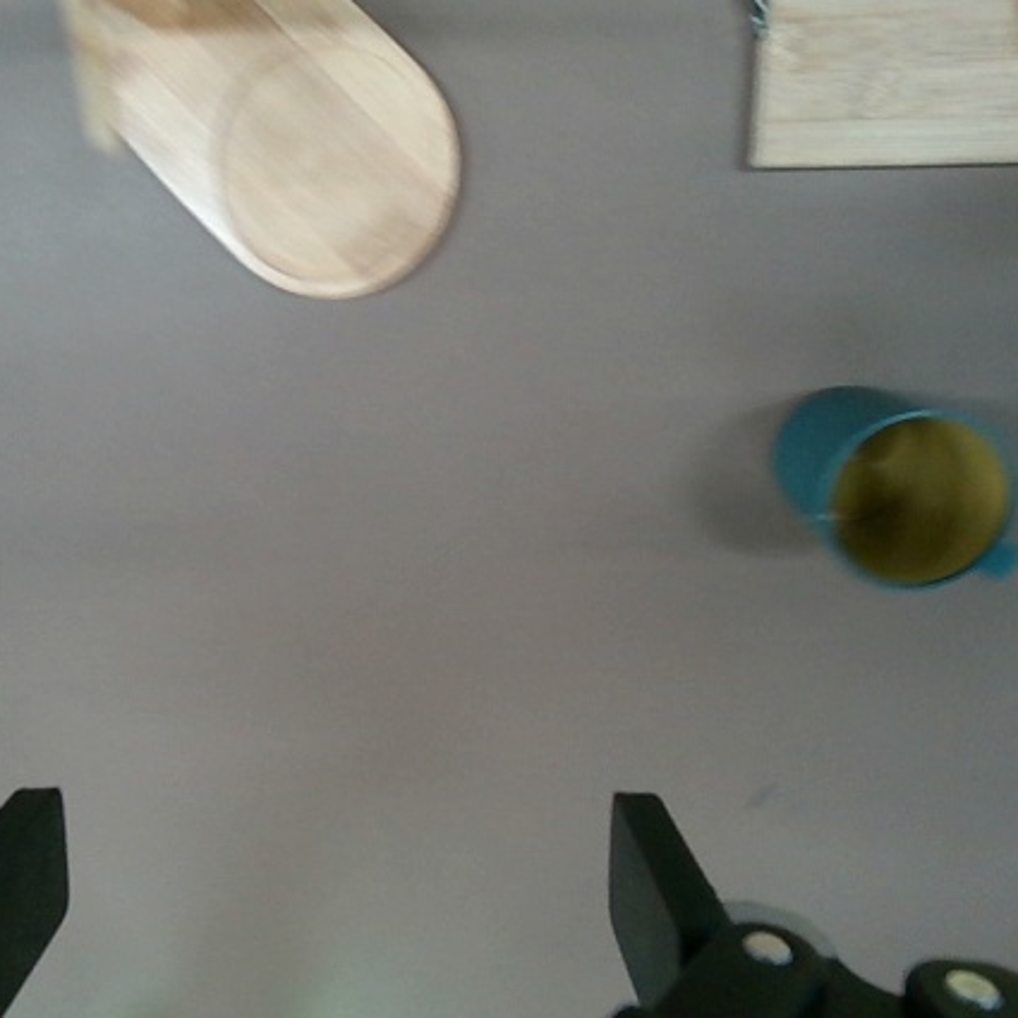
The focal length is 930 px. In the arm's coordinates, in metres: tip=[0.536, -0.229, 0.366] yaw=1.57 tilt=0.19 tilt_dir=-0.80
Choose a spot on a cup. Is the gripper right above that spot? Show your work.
Cup: pixel (911, 458)
Spot straight below the gripper: (468, 457)
Error right in the image ≈ 0.228 m
Error up in the image ≈ 0.004 m
Image right, in the arm's axes = (cos(yaw), sin(yaw)) = (cos(1.57), sin(1.57)) = (0.001, 1.000)
Image up, in the arm's axes = (-sin(yaw), cos(yaw)) = (-1.000, 0.001)
Move = error right × image right + error up × image up = 0.228 × (0.001, 1.000) + 0.004 × (-1.000, 0.001) = (-0.004, 0.228) m
New position = tip + move = (0.536, -0.229) + (-0.004, 0.228) = (0.532, -0.001) m
Distance to move = √((-0.004)² + 0.228²) = 0.228 m
Lined up (within 0.02 m)? 0.228 ≥ 0.02, so no
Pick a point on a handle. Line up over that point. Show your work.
Handle: pixel (156, 5)
Spot straight below the gripper: (468, 457)
Error right in the image ≈ -0.150 m
Error up in the image ≈ 0.234 m
Image right, in the arm's axes = (cos(yaw), sin(yaw)) = (cos(1.57), sin(1.57)) = (0.001, 1.000)
Image up, in the arm's axes = (-sin(yaw), cos(yaw)) = (-1.000, 0.001)
Move = error right × image right + error up × image up = -0.150 × (0.001, 1.000) + 0.234 × (-1.000, 0.001) = (-0.234, -0.150) m
New position = tip + move = (0.536, -0.229) + (-0.234, -0.150) = (0.302, -0.379) m
Distance to move = √((-0.234)² + (-0.150)²) = 0.278 m
Lined up before moving (within 0.02 m)? 0.278 ≥ 0.02, so no
